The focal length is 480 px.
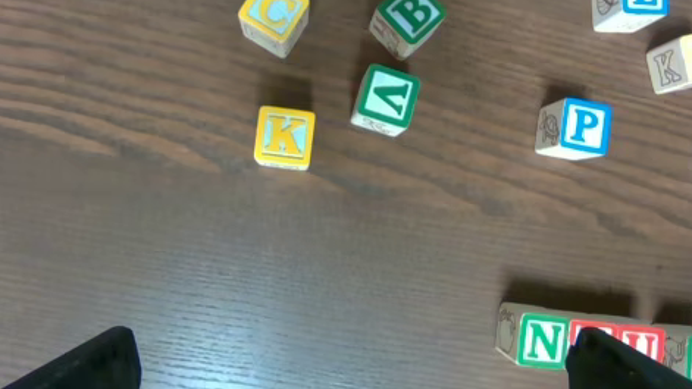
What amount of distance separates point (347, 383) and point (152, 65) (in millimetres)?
222

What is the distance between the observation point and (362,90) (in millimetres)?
265

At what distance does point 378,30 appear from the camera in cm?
28.4

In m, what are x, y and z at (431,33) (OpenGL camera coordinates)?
(0.049, 0.094, -0.275)

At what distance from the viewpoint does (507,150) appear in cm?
30.3

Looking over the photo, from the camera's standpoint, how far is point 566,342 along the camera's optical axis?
0.892 ft

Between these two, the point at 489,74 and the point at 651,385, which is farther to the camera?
the point at 489,74

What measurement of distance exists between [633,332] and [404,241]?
143mm

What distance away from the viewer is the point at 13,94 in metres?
0.272

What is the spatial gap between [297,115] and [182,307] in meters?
0.130

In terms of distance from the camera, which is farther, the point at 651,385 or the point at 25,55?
the point at 25,55

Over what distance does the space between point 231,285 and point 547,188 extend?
0.676 feet

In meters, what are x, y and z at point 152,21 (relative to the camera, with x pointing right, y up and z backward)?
(-0.115, 0.103, -0.281)

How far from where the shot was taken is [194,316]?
0.279 meters

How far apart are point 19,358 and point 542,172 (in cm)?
33.0

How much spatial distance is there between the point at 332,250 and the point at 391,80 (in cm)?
10.6

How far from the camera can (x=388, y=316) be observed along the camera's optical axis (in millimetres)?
292

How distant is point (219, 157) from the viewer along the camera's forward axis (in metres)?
0.283

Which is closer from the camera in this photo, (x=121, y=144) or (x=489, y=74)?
(x=121, y=144)

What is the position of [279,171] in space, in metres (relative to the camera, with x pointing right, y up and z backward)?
(-0.040, 0.014, -0.287)

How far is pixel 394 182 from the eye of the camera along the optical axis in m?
0.294

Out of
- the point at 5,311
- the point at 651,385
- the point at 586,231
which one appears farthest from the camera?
the point at 586,231

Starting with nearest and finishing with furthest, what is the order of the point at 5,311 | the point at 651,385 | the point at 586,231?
the point at 651,385 → the point at 5,311 → the point at 586,231
